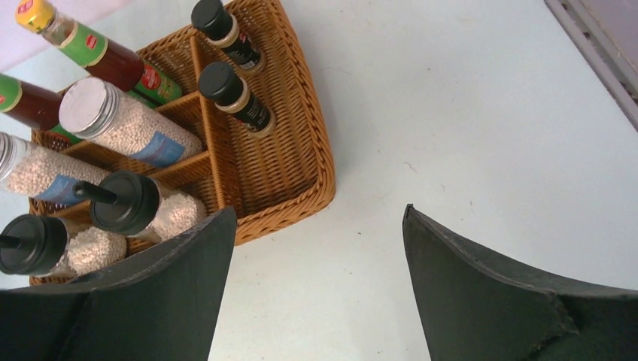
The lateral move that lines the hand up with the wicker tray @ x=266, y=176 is 6.5 cm to the left.
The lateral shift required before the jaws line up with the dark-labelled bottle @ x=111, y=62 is 22.8 cm to the left.
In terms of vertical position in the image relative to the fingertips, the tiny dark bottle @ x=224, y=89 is further up.
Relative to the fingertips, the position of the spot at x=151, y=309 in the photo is lower.
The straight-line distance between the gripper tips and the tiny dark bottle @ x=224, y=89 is 21.5 cm.
